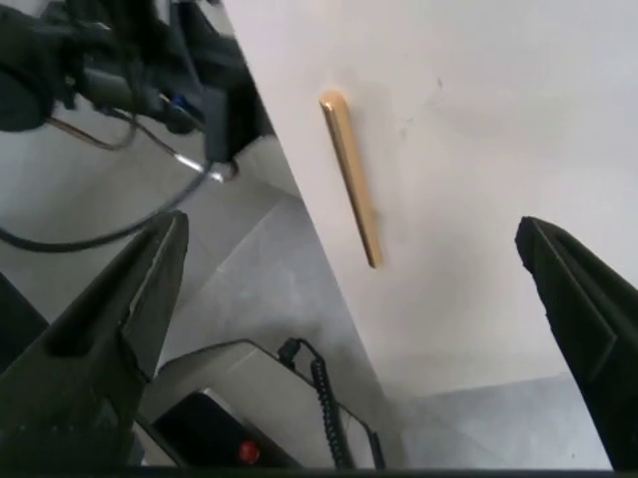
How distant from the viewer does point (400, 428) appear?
2.451 feet

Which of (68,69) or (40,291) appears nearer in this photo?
(68,69)

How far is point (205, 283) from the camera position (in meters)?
1.036

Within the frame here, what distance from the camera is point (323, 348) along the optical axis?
2.843ft

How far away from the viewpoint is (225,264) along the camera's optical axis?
1.050 meters

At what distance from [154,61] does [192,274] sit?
77.4 centimetres

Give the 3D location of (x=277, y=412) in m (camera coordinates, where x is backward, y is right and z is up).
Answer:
(-0.815, -0.078, -0.324)

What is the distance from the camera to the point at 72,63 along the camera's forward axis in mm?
332

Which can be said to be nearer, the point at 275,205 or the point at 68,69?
the point at 68,69

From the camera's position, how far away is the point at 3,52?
1.011 feet

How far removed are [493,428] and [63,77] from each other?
0.753 meters

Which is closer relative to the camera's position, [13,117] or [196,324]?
[13,117]

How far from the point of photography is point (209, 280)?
3.407 feet

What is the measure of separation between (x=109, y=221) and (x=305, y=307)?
0.419 m

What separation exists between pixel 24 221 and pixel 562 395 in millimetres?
925

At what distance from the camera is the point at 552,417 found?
0.698 m

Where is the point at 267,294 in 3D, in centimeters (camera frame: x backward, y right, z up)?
(-97.4, -11.4, -12.2)
